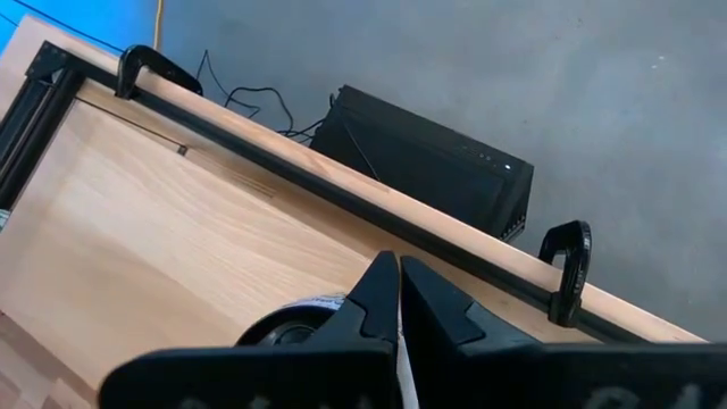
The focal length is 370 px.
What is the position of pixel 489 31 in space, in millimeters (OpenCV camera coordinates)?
(422, -618, 1309)

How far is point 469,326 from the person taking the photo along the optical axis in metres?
0.064

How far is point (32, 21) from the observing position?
0.579m

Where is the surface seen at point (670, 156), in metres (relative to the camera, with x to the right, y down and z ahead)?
(0.921, -0.147, 1.120)

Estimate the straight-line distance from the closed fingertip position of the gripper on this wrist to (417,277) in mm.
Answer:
23

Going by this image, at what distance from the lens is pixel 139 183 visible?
31.0cm

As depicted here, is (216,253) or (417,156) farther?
(417,156)

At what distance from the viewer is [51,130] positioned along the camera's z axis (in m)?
0.537

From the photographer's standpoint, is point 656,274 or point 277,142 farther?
point 656,274

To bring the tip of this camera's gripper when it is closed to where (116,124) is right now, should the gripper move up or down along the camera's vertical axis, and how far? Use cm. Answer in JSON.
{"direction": "up", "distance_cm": 9.0}

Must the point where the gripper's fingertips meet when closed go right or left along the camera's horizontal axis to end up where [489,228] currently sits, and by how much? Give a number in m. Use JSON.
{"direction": "right", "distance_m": 0.212}

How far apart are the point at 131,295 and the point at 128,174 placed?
10.3 centimetres

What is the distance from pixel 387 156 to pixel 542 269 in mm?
458

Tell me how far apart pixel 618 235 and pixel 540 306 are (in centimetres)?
97.0

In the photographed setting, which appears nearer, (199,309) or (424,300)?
(424,300)

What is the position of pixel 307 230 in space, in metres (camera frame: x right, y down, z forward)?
(-0.047, 0.019, 0.271)

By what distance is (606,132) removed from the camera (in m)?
1.172

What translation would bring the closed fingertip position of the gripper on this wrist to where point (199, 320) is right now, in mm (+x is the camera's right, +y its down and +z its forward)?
(-141, 70, 169)

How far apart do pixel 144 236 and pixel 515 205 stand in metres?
0.606

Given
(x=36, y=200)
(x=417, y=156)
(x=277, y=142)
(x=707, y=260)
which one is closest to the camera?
(x=36, y=200)

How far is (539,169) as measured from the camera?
3.934 ft

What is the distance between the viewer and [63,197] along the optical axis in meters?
0.326

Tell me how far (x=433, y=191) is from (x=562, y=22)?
3.170 feet

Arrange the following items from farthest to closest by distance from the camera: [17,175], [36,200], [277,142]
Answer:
[17,175], [277,142], [36,200]

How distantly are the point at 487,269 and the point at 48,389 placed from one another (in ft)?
1.875

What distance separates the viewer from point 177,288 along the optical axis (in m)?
0.287

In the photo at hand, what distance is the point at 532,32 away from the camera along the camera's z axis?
1275 millimetres
